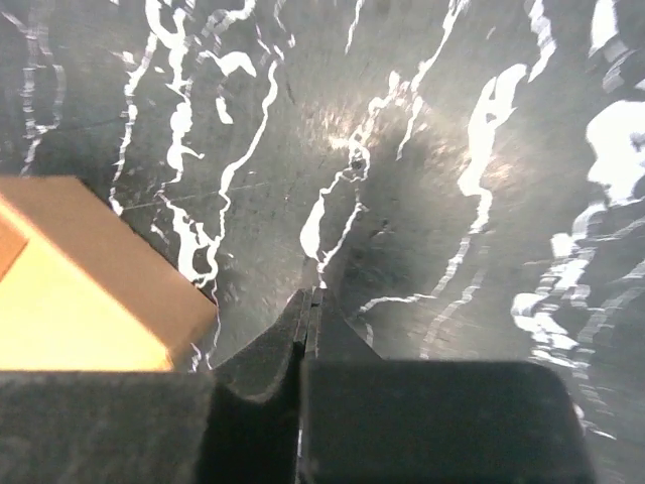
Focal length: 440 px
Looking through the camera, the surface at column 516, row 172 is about 0.18 meters away.
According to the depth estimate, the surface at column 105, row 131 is 0.20 meters from the camera.
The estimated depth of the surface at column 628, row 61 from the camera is 0.16 meters.
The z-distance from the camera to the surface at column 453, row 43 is 0.17 meters.
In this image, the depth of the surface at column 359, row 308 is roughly 0.20 meters.
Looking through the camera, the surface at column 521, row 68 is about 0.17 meters away.
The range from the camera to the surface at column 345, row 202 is 0.19 meters.
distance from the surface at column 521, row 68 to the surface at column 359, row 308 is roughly 0.12 meters
